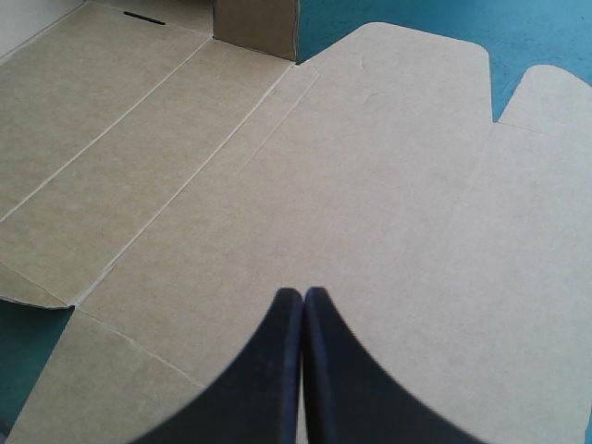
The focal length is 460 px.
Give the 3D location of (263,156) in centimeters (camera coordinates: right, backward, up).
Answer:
(-2.5, -36.2, 3.5)

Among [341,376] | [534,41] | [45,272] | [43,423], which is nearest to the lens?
[341,376]

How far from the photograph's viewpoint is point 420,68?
0.42 m

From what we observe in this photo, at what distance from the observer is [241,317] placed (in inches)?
11.08

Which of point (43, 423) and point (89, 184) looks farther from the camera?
point (89, 184)

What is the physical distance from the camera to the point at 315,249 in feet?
1.01

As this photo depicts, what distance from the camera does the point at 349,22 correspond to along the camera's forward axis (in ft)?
1.54

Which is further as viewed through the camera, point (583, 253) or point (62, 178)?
point (62, 178)

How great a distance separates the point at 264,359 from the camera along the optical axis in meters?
0.08

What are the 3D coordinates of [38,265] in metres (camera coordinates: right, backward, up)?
(-0.174, -0.312, -0.044)

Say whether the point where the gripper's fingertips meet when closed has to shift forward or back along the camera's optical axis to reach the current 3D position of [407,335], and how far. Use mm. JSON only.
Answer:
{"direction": "forward", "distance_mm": 147}

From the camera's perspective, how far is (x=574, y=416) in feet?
0.79

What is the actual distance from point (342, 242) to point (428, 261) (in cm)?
5.7

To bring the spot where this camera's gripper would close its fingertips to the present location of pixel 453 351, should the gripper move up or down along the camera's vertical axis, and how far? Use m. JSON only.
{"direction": "down", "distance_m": 0.054}

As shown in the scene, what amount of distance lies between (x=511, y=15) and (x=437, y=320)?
339mm

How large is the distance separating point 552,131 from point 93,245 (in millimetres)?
354

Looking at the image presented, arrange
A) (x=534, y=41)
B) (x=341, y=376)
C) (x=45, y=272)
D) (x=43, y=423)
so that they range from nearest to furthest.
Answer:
(x=341, y=376)
(x=43, y=423)
(x=45, y=272)
(x=534, y=41)

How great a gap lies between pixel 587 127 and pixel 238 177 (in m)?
0.28

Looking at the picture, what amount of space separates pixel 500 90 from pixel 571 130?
6.5cm

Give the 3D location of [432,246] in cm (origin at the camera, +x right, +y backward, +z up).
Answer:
(9.1, -30.5, -3.1)

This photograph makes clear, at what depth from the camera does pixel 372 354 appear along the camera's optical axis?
26.3cm

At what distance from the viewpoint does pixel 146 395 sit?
0.842ft

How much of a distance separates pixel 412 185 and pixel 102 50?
0.34 m

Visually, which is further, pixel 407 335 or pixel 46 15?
pixel 46 15

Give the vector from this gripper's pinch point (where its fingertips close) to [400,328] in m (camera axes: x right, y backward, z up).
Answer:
(0.061, -0.150, -0.044)

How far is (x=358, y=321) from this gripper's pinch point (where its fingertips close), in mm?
163

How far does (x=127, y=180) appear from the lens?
35.5cm
